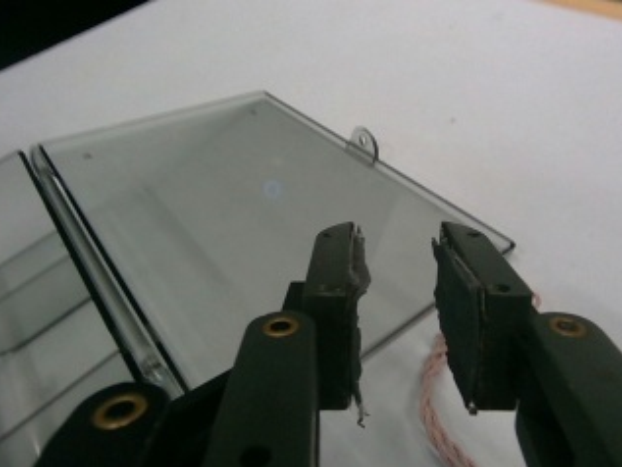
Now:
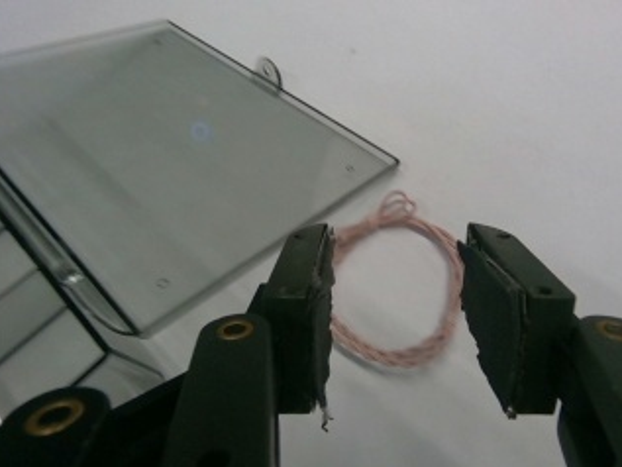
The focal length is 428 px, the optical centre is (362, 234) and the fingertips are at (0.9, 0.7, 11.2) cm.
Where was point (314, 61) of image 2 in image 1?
[413, 132]
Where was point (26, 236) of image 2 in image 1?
[112, 312]
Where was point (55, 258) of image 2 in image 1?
[141, 344]
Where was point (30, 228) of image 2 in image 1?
[116, 302]
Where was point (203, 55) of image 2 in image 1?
[297, 125]
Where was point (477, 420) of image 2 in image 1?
out of view
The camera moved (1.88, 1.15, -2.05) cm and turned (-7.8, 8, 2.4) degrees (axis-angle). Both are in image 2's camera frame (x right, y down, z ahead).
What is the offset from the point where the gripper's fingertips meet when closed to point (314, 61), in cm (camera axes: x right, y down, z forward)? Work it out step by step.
Same point in image 1: (413, 132)
Lens distortion: small
Corrected for the turn = (413, 132) rotated by (7.8, -8, -2.4) degrees = (348, 68)
Disparity in x = 348 - 314 = 34 px
Pixels from centre = 348 - 362 = -14 px
Depth = (focal length * move right - pixels from centre * move ahead) / disparity = (428 * 1.88 - (-14) * (-2.05)) / 34 = (804.64 - 28.7) / 34 = 775.94 / 34 = 22.8 cm
Right of the camera = (x - centre x) * depth / focal length = (314 - 362) * 22.8 / 428 = -2.6 cm
Down from the camera = (y - centre y) * depth / focal length = (61 - 234) * 22.8 / 428 = -9.2 cm
From the fingertips = (right, down, depth) - fingertips = (-2.6, -9.2, 22.8) - (0.9, 0.7, 11.2) = (-3.5, -9.9, 11.6) cm
Between the fingers? no
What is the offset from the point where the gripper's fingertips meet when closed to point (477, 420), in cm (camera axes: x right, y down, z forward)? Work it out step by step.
Same point in image 1: out of view, so can't triangulate
Depth by eye ≈ 13.9 cm
Right of the camera = (x - centre x) * depth / focal length = (477 - 362) * 13.9 / 428 = 3.7 cm
Down from the camera = (y - centre y) * depth / focal length = (420 - 234) * 13.9 / 428 = 6.0 cm
From the fingertips = (right, down, depth) - fingertips = (3.7, 6.0, 13.9) - (0.9, 0.7, 11.2) = (2.8, 5.3, 2.7) cm
Between the fingers? no
